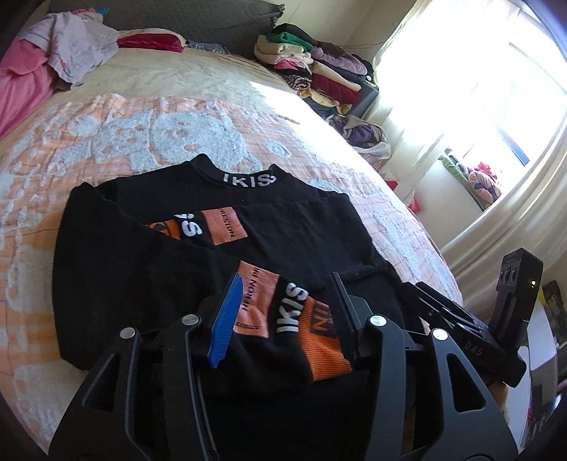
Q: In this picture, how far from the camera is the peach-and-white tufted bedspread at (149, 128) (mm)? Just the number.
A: 314
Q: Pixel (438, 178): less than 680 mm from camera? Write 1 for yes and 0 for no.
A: 0
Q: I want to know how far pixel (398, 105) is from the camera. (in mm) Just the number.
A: 1482
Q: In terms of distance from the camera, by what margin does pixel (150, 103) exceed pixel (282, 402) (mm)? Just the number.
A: 236
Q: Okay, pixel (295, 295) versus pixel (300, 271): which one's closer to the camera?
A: pixel (295, 295)
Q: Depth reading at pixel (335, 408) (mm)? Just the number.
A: 147
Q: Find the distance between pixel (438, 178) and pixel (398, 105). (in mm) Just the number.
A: 716
